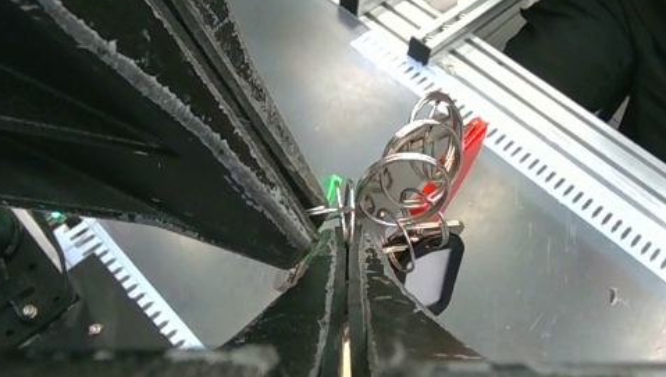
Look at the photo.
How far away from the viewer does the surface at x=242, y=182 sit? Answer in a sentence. The depth is 9.9 centimeters.
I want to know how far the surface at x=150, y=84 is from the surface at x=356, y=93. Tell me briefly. approx 57.5 centimeters
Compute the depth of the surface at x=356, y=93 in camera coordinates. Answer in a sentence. The camera is 64.7 centimeters from the surface at x=356, y=93.
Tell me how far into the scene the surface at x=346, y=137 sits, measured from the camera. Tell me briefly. Looks like 61.2 centimeters.
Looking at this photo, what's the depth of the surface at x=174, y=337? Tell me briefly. Looks like 48.9 centimeters.
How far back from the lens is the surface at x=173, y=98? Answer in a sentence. The surface at x=173, y=98 sits about 8.4 centimeters away.
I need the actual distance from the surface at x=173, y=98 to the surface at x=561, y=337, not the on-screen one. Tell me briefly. About 49.2 centimeters, straight-line.
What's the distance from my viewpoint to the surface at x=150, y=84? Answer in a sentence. I'd say 8.0 centimeters.
